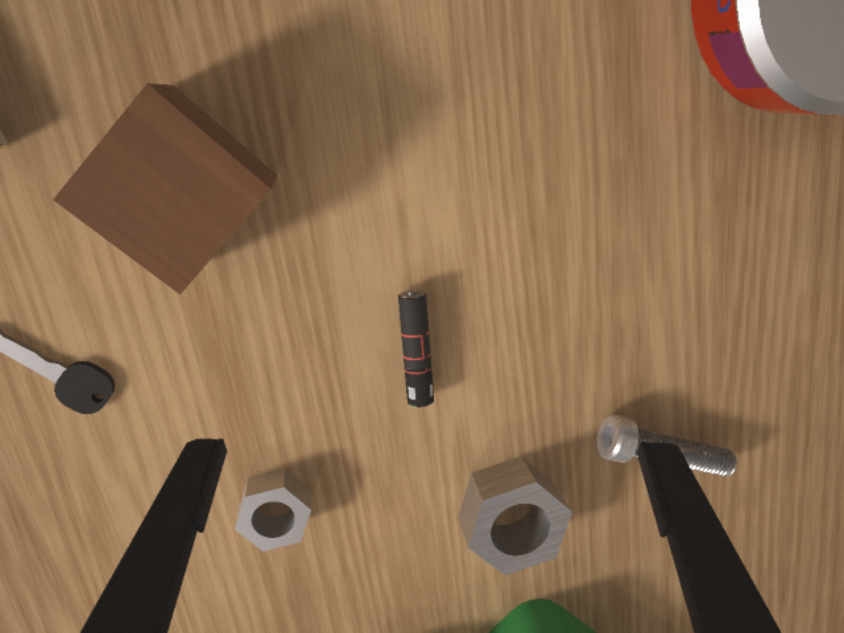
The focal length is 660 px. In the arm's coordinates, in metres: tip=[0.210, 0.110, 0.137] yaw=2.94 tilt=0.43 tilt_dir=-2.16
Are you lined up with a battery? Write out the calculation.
Battery: pixel (416, 347)
Where the gripper would land: (384, 306)
Offset right in the picture ≈ 0.010 m
Offset up in the picture ≈ -0.013 m
Picture right, in the arm's axes = (cos(yaw), sin(yaw)) = (cos(2.94), sin(2.94)) = (-0.980, 0.200)
Picture up, in the arm's axes = (-sin(yaw), cos(yaw)) = (-0.200, -0.980)
Move = offset right × picture right + offset up × picture up = 0.010 × (-0.980, 0.200) + (-0.013) × (-0.200, -0.980) = (-0.007, 0.015) m
Target = tip + move = (0.210, 0.110) + (-0.007, 0.015) = (0.203, 0.125) m
Distance to move = √((-0.007)² + 0.015²) = 0.017 m
Lined up (within 0.02 m)? 0.017 < 0.02, so yes
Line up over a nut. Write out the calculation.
Nut: pixel (273, 526)
Where the gripper would land: (384, 306)
Offset right in the picture ≈ -0.046 m
Offset up in the picture ≈ -0.088 m
Picture right, in the arm's axes = (cos(yaw), sin(yaw)) = (cos(2.94), sin(2.94)) = (-0.980, 0.200)
Picture up, in the arm's axes = (-sin(yaw), cos(yaw)) = (-0.200, -0.980)
Move = offset right × picture right + offset up × picture up = -0.046 × (-0.980, 0.200) + (-0.088) × (-0.200, -0.980) = (0.063, 0.077) m
Target = tip + move = (0.210, 0.110) + (0.063, 0.077) = (0.273, 0.187) m
Distance to move = √(0.063² + 0.077²) = 0.099 m
Already lined up (within 0.02 m)? 0.099 ≥ 0.02, so no
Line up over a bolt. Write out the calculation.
Bolt: pixel (627, 441)
Where the gripper would land: (384, 306)
Offset right in the picture ≈ 0.094 m
Offset up in the picture ≈ -0.055 m
Picture right, in the arm's axes = (cos(yaw), sin(yaw)) = (cos(2.94), sin(2.94)) = (-0.980, 0.200)
Picture up, in the arm's axes = (-sin(yaw), cos(yaw)) = (-0.200, -0.980)
Move = offset right × picture right + offset up × picture up = 0.094 × (-0.980, 0.200) + (-0.055) × (-0.200, -0.980) = (-0.081, 0.073) m
Target = tip + move = (0.210, 0.110) + (-0.081, 0.073) = (0.129, 0.183) m
Distance to move = √((-0.081)² + 0.073²) = 0.109 m
Already lined up (within 0.02 m)? 0.109 ≥ 0.02, so no
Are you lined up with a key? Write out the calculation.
Key: pixel (66, 379)
Where the gripper would land: (384, 306)
Offset right in the picture ≈ -0.114 m
Offset up in the picture ≈ -0.021 m
Picture right, in the arm's axes = (cos(yaw), sin(yaw)) = (cos(2.94), sin(2.94)) = (-0.980, 0.200)
Picture up, in the arm's axes = (-sin(yaw), cos(yaw)) = (-0.200, -0.980)
Move = offset right × picture right + offset up × picture up = -0.114 × (-0.980, 0.200) + (-0.021) × (-0.200, -0.980) = (0.116, -0.002) m
Target = tip + move = (0.210, 0.110) + (0.116, -0.002) = (0.326, 0.108) m
Distance to move = √(0.116² + (-0.002)²) = 0.116 m
Lined up (within 0.02 m)? 0.116 ≥ 0.02, so no
